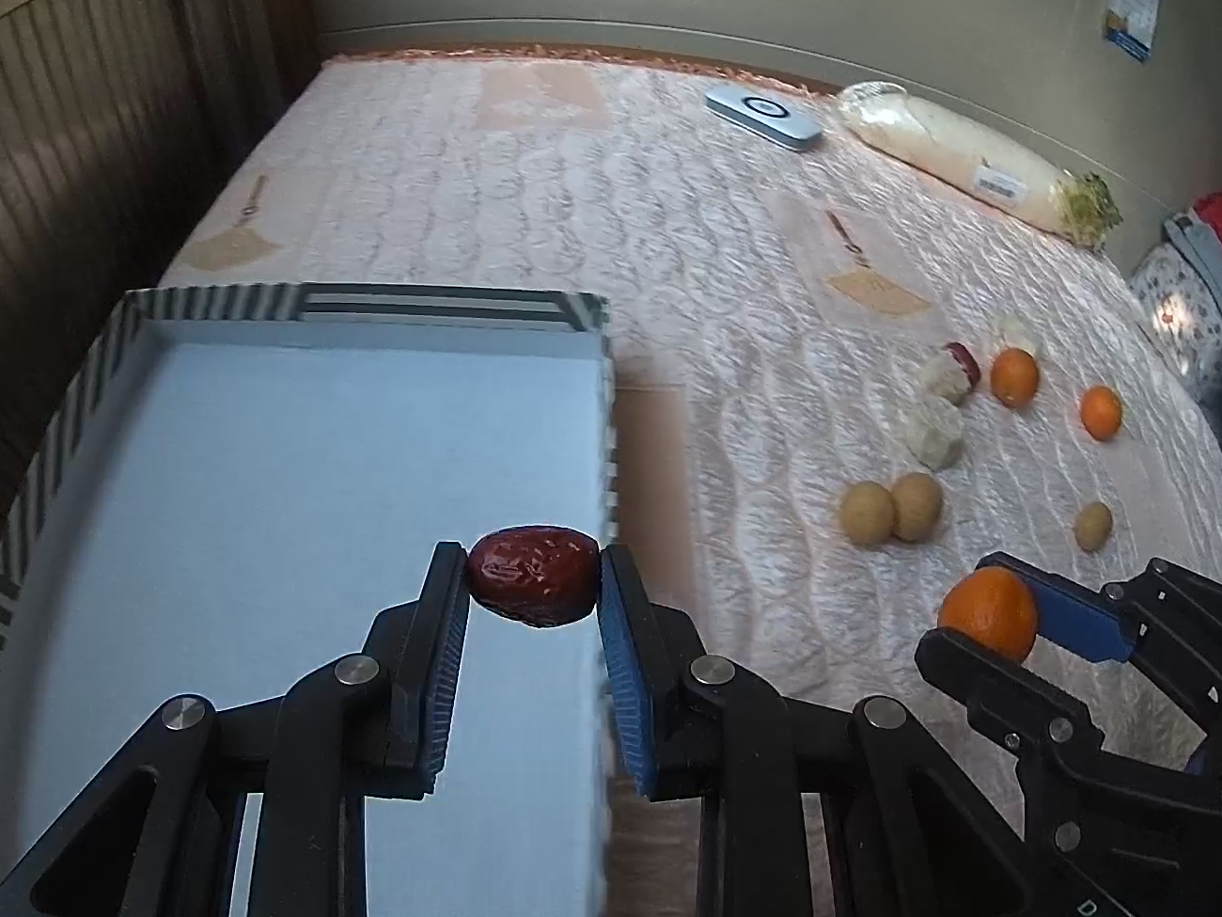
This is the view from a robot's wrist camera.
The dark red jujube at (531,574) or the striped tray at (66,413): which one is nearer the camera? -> The dark red jujube
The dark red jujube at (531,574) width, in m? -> 0.026 m
